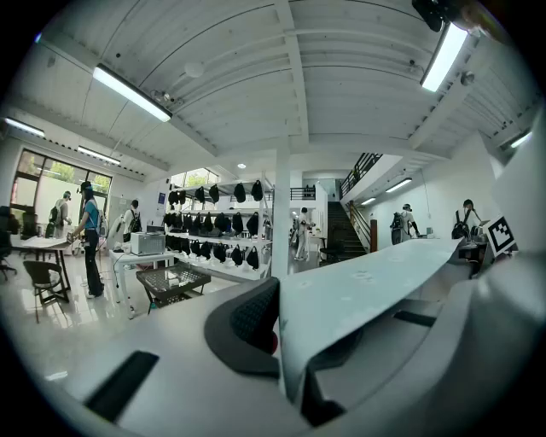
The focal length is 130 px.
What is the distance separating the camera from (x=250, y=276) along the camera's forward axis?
1535 mm

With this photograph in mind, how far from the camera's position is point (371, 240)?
3204 millimetres

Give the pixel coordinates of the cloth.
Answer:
(366, 287)

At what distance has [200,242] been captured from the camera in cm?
179.4

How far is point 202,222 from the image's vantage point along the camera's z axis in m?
1.817

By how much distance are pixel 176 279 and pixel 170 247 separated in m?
1.364

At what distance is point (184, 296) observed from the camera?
123.7cm

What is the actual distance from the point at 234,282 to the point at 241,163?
609.4 cm

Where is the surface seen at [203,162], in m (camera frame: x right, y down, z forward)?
(-1.644, -1.269, 2.654)

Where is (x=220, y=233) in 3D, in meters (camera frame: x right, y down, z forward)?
(-0.950, 0.289, 2.177)

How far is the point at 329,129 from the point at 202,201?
2367mm

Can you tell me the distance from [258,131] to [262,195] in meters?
1.309

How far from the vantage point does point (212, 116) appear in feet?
5.189

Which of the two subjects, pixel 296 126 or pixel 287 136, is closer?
pixel 296 126

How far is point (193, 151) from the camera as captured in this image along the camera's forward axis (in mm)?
2460

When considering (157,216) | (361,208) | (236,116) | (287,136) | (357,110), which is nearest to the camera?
(357,110)

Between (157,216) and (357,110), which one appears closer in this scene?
(357,110)

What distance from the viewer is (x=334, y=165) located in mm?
6946
